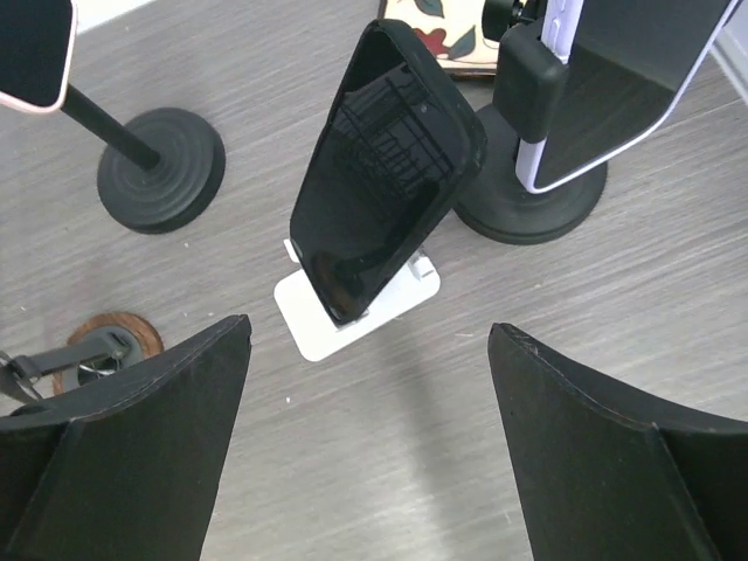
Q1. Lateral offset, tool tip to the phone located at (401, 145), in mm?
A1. 12 mm to the right or so.

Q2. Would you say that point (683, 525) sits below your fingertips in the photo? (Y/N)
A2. Y.

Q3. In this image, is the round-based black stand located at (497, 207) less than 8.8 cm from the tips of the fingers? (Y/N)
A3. N

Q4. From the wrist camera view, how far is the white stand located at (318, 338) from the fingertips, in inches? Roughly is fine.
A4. 7 in from the fingertips.

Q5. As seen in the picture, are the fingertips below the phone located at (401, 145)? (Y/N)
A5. Y.

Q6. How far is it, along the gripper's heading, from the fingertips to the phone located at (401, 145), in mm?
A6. Looks like 73 mm.

